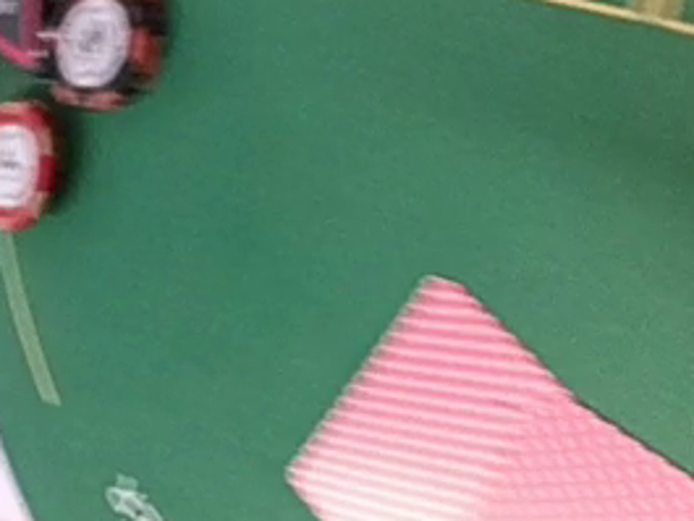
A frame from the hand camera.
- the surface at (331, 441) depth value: 20.5 cm
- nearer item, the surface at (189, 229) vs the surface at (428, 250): The surface at (428, 250)
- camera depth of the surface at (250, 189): 22.1 cm
